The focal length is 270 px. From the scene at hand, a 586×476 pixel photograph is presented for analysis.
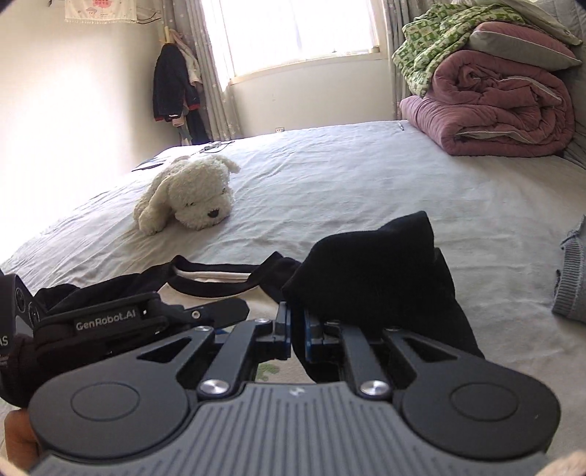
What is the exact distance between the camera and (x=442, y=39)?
0.534 m

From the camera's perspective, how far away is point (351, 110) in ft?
6.685

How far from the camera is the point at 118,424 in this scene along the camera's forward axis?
0.037 m

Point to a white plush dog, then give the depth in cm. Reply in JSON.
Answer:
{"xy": [190, 194], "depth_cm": 44.3}

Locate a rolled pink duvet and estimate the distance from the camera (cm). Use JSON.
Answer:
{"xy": [502, 106], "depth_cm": 50.4}

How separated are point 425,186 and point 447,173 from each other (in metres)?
0.092

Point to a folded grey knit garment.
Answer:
(571, 278)

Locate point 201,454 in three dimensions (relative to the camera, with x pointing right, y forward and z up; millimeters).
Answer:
(-17, 36, -38)

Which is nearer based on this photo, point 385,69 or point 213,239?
point 213,239

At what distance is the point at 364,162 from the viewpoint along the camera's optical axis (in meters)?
0.640

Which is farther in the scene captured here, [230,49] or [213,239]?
[230,49]

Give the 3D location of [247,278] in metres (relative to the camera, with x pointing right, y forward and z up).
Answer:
(-0.055, 0.312, -0.040)

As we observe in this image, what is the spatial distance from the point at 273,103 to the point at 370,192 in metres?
2.088

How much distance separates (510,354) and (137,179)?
1359 millimetres

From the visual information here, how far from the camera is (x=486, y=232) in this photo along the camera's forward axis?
0.298 m

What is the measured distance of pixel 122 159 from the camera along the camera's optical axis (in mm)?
1816

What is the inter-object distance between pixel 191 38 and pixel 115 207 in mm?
2109

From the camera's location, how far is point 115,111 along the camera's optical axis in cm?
166.1

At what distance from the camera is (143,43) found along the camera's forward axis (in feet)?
5.643

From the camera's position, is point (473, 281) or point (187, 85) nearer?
point (473, 281)

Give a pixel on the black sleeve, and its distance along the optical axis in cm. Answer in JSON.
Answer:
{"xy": [374, 264], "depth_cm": 10.1}
